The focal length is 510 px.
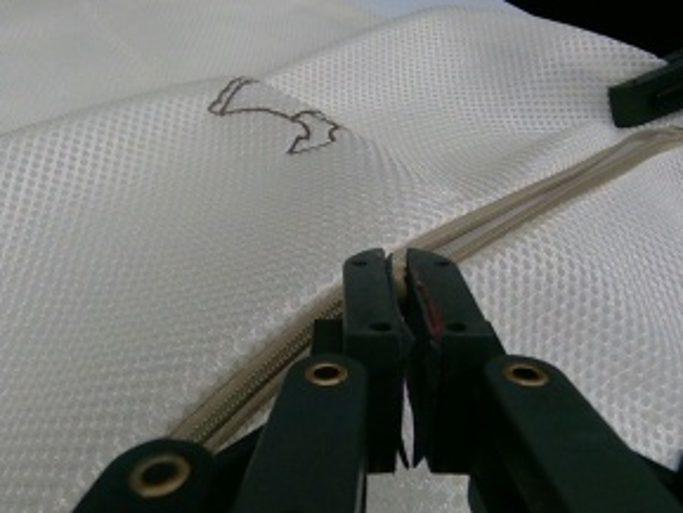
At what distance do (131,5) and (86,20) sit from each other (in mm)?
39

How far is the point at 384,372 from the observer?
0.078 meters

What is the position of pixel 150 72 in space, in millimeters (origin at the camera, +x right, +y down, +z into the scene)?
(-119, -115, 321)

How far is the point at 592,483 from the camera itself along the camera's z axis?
5.2cm

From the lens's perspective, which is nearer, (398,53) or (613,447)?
(613,447)

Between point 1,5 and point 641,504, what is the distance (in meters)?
0.426

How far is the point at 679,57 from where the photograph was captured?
254 millimetres

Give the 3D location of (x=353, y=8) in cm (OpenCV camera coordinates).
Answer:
(1.0, -21.2, 44.1)

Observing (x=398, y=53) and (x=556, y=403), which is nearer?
(x=556, y=403)

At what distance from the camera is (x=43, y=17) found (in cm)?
33.8

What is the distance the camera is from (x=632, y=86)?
0.839 feet

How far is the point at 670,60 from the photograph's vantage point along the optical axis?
0.841 ft

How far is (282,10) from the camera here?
0.413m

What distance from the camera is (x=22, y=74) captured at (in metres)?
0.296

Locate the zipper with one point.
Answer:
[540, 199]

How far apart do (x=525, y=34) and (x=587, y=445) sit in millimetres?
294
